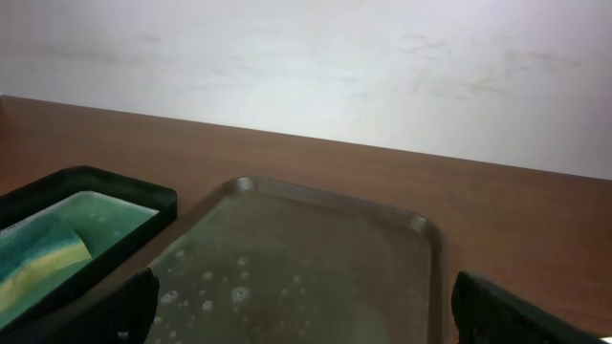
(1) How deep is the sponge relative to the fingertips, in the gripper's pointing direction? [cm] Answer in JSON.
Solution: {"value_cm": 17.5}
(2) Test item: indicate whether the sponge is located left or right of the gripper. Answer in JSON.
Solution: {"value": "left"}
